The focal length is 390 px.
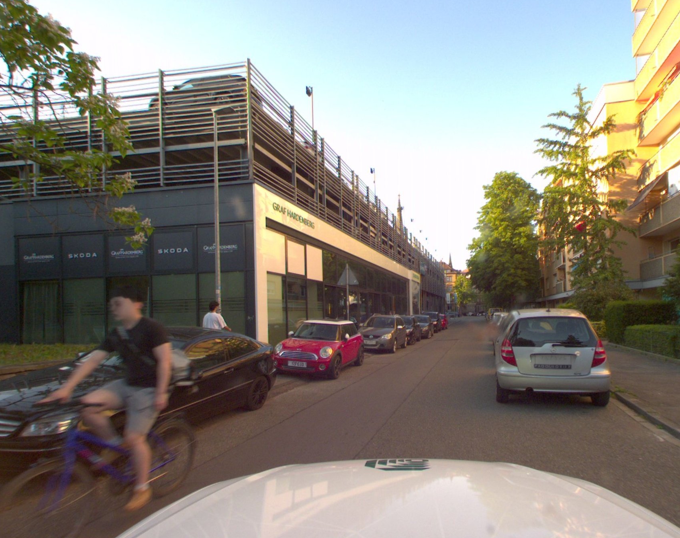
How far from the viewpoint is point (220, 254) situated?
13591mm

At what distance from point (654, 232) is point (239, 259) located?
74.5ft

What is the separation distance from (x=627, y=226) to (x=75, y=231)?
84.2ft

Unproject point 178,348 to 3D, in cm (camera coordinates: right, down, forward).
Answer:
(-143, 72, 369)

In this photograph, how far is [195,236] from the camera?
14.0 metres

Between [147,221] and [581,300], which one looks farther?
[581,300]

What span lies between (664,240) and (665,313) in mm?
12761

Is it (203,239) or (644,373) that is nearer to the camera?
(644,373)

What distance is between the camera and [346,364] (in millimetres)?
10821

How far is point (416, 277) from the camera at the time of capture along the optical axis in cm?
4070

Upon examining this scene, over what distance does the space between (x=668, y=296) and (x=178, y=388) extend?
40.9ft

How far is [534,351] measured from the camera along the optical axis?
5.74 metres

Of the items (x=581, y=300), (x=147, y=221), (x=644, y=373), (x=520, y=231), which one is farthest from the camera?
(x=520, y=231)

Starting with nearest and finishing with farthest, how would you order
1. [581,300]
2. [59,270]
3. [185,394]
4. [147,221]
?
[185,394]
[147,221]
[59,270]
[581,300]

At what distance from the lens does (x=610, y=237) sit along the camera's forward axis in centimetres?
2245

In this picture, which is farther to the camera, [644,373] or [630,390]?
[644,373]

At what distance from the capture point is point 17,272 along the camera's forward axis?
51.1ft

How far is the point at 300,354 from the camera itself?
9591 mm

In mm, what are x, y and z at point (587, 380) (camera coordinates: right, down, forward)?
(3749, 1649, 5328)

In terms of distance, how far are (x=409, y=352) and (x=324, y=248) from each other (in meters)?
6.42

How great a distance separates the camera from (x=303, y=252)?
54.9 feet

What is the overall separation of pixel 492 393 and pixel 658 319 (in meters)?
9.59

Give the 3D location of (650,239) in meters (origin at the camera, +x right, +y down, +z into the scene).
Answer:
(18.77, -1.85, 21.52)
